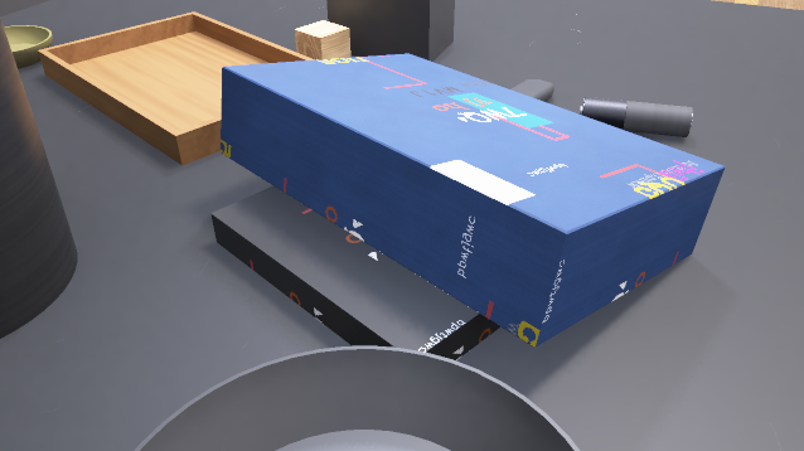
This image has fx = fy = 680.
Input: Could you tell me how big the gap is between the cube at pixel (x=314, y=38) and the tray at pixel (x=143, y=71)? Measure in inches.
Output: 0.4 inches
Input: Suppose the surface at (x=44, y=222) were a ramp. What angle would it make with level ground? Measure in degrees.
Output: 89 degrees
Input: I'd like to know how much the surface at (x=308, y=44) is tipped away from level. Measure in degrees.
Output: 90 degrees
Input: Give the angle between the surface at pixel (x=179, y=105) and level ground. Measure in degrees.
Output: 0 degrees
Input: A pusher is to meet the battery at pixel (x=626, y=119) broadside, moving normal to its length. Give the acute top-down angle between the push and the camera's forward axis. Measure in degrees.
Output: 15 degrees
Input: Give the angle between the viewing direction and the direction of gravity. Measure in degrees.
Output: 56 degrees
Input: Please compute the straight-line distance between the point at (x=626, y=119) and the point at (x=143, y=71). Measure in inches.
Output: 10.5 inches
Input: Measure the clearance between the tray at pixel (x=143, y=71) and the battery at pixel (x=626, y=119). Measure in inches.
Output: 4.7 inches
